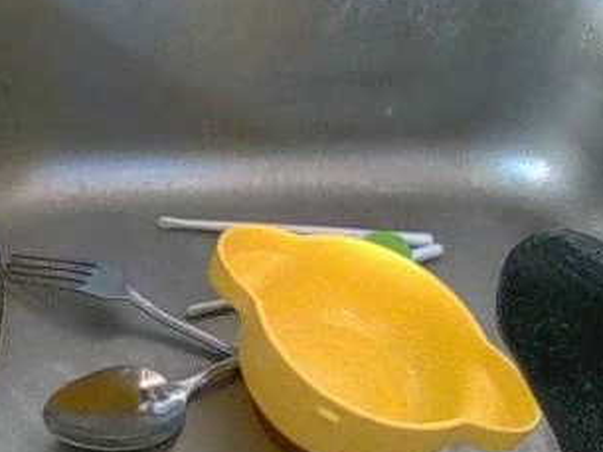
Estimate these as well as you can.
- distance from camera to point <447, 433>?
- approx. 30.1 centimetres
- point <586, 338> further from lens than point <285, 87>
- no
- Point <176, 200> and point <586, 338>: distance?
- approx. 34.0 centimetres
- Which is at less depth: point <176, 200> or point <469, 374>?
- point <469, 374>
